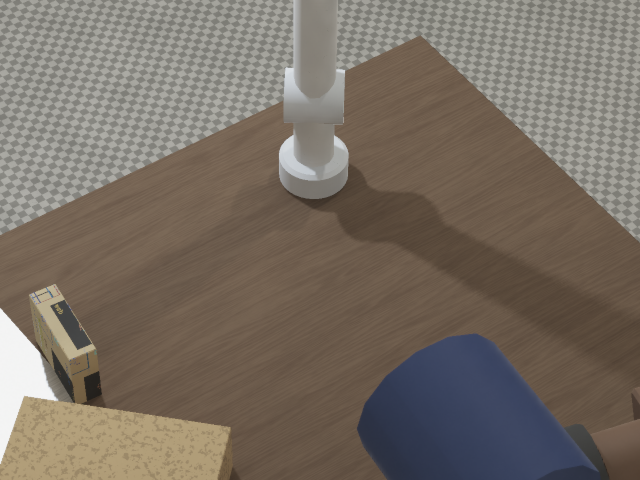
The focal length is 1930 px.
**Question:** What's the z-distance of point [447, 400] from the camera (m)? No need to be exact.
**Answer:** 1.2 m

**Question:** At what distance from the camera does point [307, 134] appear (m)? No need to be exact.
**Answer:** 1.9 m

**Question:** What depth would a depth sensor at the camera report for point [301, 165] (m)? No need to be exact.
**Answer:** 1.9 m

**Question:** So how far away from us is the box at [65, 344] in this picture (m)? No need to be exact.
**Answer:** 1.7 m

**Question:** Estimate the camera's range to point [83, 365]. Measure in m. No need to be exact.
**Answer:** 1.7 m

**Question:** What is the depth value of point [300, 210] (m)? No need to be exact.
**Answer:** 1.9 m

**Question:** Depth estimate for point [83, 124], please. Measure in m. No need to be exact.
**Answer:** 2.9 m

